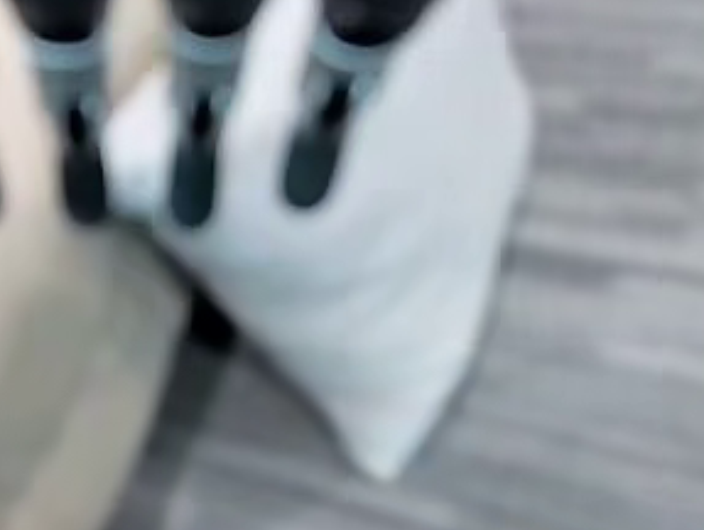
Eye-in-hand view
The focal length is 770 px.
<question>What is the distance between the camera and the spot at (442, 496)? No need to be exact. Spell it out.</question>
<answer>Twenty-five inches.</answer>
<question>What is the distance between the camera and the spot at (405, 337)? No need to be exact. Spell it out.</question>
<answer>Twenty-two inches.</answer>
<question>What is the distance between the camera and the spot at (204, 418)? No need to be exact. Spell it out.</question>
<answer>Twenty-seven inches.</answer>
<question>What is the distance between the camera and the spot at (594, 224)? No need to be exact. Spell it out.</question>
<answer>Thirty inches.</answer>
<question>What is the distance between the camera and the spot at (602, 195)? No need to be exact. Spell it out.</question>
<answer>Thirty inches.</answer>
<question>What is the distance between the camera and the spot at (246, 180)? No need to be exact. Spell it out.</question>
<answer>Seventeen inches.</answer>
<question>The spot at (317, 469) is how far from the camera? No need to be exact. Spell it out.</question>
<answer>Twenty-five inches.</answer>
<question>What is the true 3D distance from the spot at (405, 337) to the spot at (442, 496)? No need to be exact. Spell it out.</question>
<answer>Six inches.</answer>
